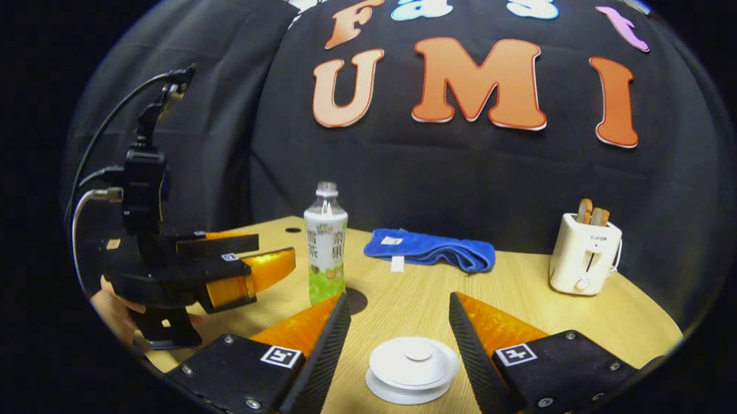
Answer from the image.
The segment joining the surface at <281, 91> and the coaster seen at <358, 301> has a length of 963 mm.
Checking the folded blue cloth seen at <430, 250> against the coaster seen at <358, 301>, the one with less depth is the coaster.
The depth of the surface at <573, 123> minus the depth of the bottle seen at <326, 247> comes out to 60 mm.
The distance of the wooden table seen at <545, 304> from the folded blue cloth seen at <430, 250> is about 306 mm.
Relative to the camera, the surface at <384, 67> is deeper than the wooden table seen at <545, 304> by 306 mm.
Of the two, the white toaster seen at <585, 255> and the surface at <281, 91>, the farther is the surface at <281, 91>.
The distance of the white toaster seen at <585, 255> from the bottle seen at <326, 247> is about 440 mm.
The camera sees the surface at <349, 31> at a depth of 637 mm.
